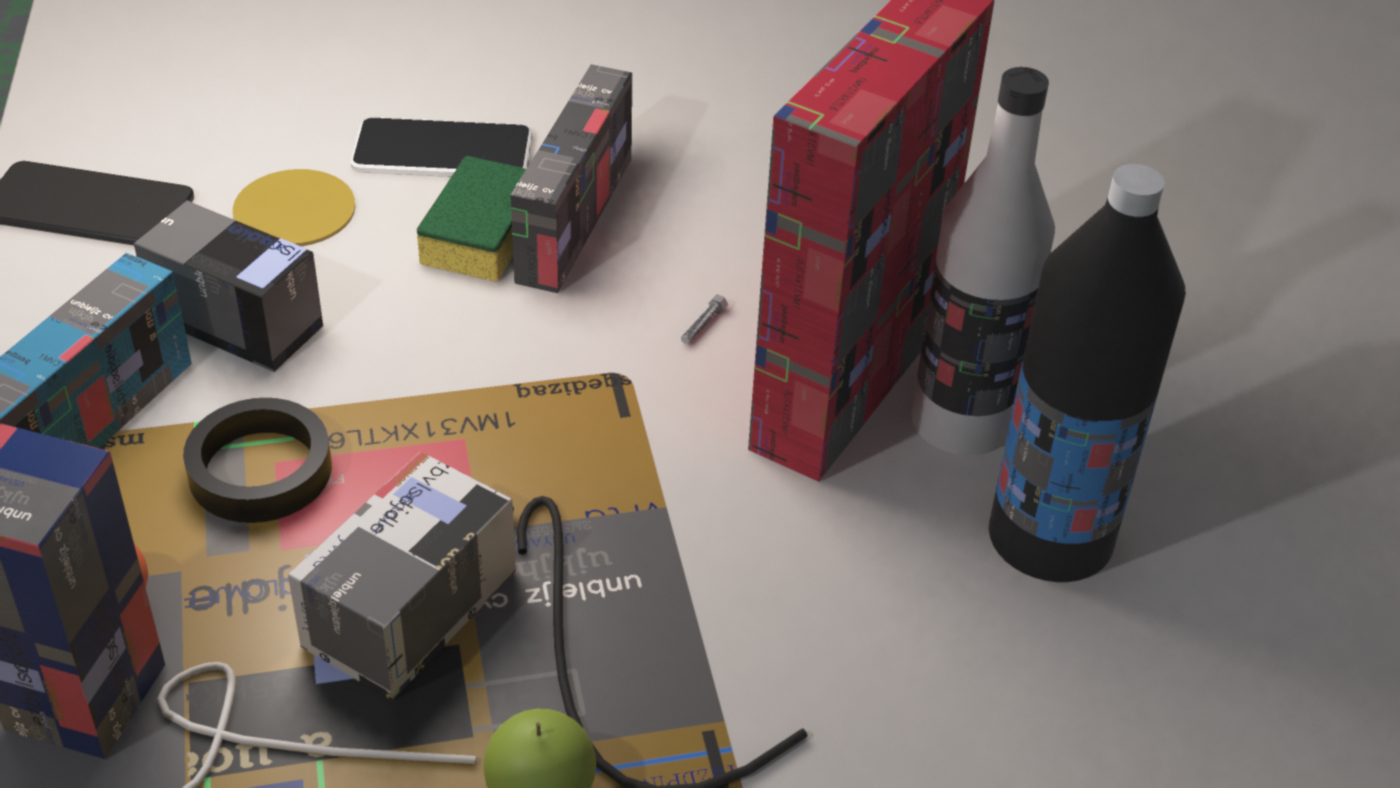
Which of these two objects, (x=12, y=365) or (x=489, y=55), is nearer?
(x=12, y=365)

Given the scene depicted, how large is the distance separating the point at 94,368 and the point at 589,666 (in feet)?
1.34

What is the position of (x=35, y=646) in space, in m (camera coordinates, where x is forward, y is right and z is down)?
(1.088, -0.385, 0.146)

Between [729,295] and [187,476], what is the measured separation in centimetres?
44.3

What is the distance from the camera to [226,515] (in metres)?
1.30

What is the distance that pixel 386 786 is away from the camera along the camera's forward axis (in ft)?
3.76

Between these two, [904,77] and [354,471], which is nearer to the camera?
[904,77]

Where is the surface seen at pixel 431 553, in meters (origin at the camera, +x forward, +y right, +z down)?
(1.187, -0.170, 0.101)

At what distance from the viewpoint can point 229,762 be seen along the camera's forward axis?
3.792ft

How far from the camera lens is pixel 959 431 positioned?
4.446 ft

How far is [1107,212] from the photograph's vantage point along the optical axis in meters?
1.11

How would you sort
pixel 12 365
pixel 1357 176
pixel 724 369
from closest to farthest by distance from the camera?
pixel 12 365 < pixel 724 369 < pixel 1357 176

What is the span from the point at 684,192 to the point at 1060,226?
1.035 ft

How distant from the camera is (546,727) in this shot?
1.11m

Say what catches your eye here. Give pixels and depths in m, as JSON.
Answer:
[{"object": "box", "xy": [69, 597], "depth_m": 1.064}]

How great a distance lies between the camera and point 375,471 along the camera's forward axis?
1.34 metres

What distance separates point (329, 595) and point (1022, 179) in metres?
0.52

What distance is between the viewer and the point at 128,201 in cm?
153.5
